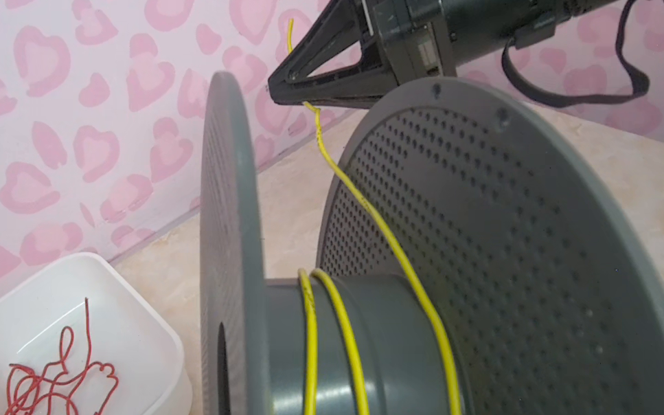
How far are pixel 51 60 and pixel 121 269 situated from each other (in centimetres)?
23.8

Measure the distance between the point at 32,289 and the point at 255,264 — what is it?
502mm

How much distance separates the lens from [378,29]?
0.764 feet

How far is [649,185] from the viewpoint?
0.562 metres

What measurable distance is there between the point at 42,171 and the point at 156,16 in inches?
8.44

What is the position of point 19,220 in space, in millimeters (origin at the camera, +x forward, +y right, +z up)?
(490, -369, -13)

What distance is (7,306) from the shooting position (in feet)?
1.445

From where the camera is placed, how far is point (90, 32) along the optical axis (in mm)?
484

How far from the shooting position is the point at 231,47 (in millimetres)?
610

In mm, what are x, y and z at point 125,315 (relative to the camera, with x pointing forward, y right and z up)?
(467, -227, -111)

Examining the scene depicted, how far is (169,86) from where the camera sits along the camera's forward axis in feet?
1.862

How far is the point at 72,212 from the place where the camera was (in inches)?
20.96

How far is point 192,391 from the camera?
1.334 feet

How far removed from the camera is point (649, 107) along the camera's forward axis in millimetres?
671

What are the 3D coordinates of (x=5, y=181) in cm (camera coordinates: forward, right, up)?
(46.8, -36.8, 2.8)
